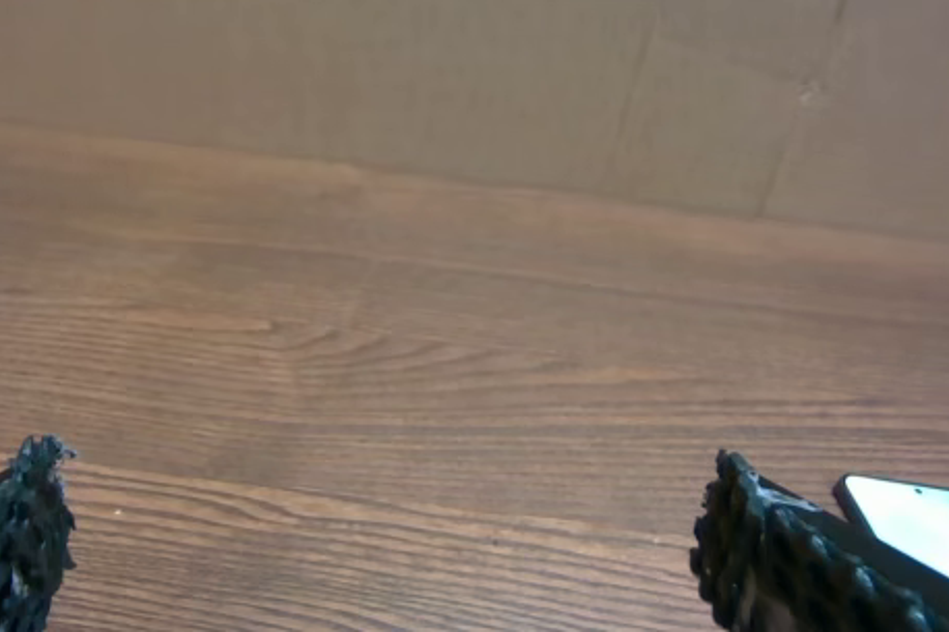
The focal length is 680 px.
1. Q: lateral offset of the phone at (941, 525) from the end effector's fingertips.
Maybe 26.2 cm to the right.
2. Given the wrist camera frame, should the end effector be moved up or down to point directly at the phone at (941, 525)?
In the picture, down.
3. Work out how far the phone at (941, 525) is from the camera's viewpoint.
The depth is 31.8 cm.
